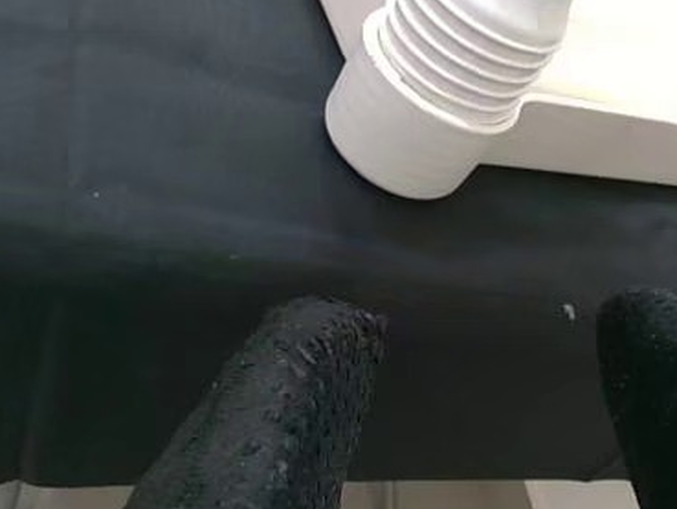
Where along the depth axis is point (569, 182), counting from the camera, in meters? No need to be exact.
0.29 meters.
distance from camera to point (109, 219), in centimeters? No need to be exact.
21 centimeters.
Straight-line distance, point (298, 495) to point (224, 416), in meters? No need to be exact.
0.01 meters.
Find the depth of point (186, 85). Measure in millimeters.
247 millimeters.
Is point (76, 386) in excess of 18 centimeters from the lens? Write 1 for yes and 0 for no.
1
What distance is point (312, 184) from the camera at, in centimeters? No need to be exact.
24 centimeters.
